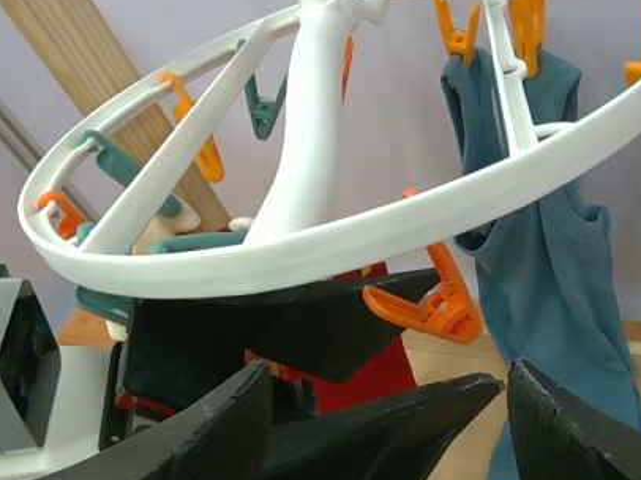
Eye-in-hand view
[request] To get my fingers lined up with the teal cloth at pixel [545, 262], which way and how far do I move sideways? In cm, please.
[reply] Probably 13.3 cm right.
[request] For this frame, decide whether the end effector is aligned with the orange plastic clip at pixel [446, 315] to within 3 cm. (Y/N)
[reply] N
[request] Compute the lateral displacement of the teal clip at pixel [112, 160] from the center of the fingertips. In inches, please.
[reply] 5.9 in left, approximately.
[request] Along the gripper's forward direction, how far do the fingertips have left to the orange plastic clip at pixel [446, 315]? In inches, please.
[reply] 2.5 in forward.
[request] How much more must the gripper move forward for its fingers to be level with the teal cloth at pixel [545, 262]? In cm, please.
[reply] The teal cloth at pixel [545, 262]: 29.1 cm.
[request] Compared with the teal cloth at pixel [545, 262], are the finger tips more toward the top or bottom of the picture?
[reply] The finger tips are nearer the bottom of the picture than the teal cloth at pixel [545, 262].
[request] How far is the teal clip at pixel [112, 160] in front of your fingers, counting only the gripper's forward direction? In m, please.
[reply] Approx. 0.182 m.
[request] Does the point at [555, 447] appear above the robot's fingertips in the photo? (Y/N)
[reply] N.
